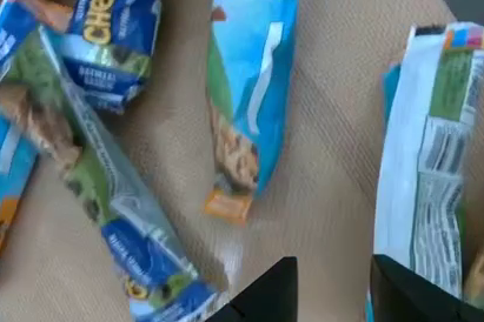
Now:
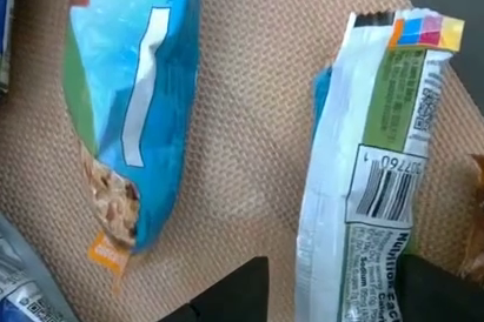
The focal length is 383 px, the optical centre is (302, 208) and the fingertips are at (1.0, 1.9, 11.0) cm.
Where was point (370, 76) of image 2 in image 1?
[432, 68]
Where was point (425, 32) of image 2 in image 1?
[471, 38]
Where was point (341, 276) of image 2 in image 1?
[413, 215]
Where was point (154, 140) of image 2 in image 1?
[266, 117]
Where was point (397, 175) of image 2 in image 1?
[455, 138]
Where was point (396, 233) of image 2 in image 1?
[454, 184]
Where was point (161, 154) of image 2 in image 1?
[270, 128]
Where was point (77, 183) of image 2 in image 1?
[197, 157]
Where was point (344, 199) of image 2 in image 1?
[416, 154]
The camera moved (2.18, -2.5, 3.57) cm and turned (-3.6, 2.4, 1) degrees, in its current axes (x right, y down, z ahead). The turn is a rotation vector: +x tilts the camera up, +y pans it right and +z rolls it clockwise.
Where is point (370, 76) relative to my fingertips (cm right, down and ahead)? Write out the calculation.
Same point in image 1: (432, 68)
Lens distortion: small
Without the rotation = (432, 68) rotated by (3.6, -2.4, -1) degrees = (415, 40)
Disparity in x = 415 − 370 = 45 px
Pixels from centre = 415 − 302 = 113 px
Depth = (focal length × move right − pixels from centre × move ahead) ÷ disparity = (383 × 2.18 − 113 × 3.57) ÷ 45 = (834.94 − 403.41) ÷ 45 = 431.53 ÷ 45 = 9.6 cm
Right of the camera = (x − centre x) × depth ÷ focal length = (370 − 302) × 9.6 ÷ 383 = 1.7 cm
Down from the camera = (y − centre y) × depth ÷ focal length = (76 − 208) × 9.6 ÷ 383 = -3.3 cm
From the fingertips = (right, down, depth) − fingertips = (1.7, -3.3, 9.6) − (1.0, 1.9, 11.0) = (0.7, -5.2, -1.4) cm
If I closed now, would that point be between the fingertips? no
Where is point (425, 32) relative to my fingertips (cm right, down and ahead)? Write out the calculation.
Same point in image 1: (471, 38)
Lens distortion: small
Without the rotation = (471, 38) rotated by (3.6, -2.4, -1) degrees = (454, 9)
Disparity in x = 454 − 425 = 29 px
Pixels from centre = 454 − 302 = 152 px
Depth = (focal length × move right − pixels from centre × move ahead) ÷ disparity = (383 × 2.18 − 152 × 3.57) ÷ 29 = (834.94 − 542.64) ÷ 29 = 292.3 ÷ 29 = 10.1 cm
Right of the camera = (x − centre x) × depth ÷ focal length = (425 − 302) × 10.1 ÷ 383 = 3.2 cm
Down from the camera = (y − centre y) × depth ÷ focal length = (32 − 208) × 10.1 ÷ 383 = -4.6 cm
From the fingertips = (right, down, depth) − fingertips = (3.2, -4.6, 10.1) − (1.0, 1.9, 11.0) = (2.2, -6.5, -0.9) cm
If I closed now, would that point be between the fingertips? no
